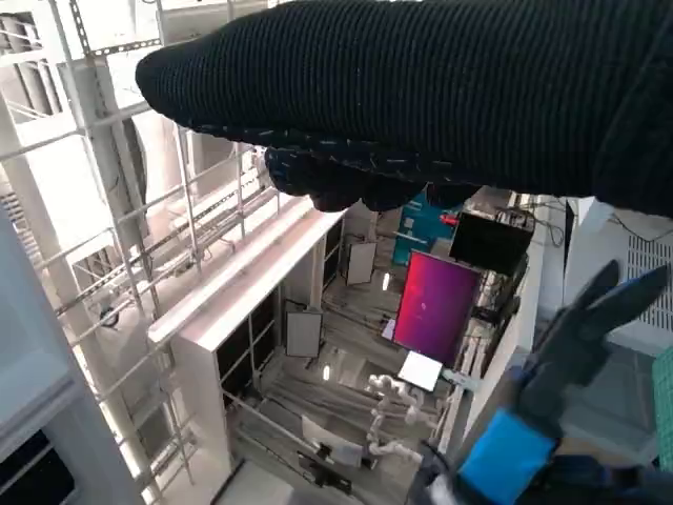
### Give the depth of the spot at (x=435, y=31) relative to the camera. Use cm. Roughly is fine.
6 centimeters

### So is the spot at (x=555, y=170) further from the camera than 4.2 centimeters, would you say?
Yes

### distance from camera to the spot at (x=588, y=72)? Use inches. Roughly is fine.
2 inches

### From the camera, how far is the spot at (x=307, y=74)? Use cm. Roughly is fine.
7 centimeters

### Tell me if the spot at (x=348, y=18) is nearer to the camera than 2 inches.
No

